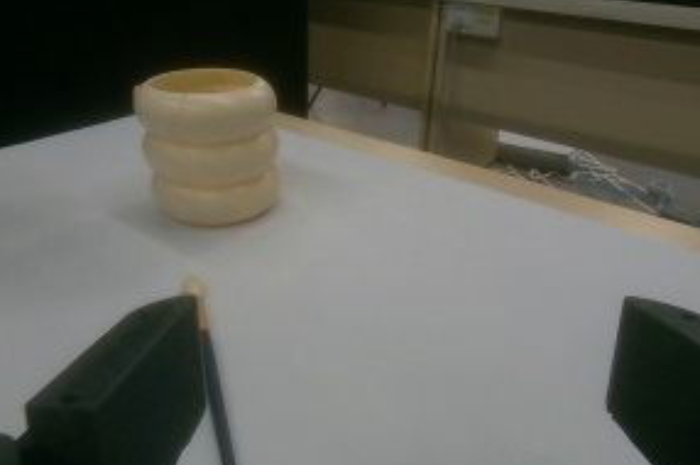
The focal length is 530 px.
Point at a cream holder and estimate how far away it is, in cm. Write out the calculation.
Pixel: (204, 108)
Endpoints: (142, 150), (277, 143)
Size in the image = √((277 - 142)² + (150 - 143)²) = 135 px
Physical size ≈ 9.9 cm
Distance from the camera = focal length · physical size / size in the image = 530 · 9.9 / 135 = 38.9 cm
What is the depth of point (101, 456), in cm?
6.5
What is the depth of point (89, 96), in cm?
98.6
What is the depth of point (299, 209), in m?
0.439
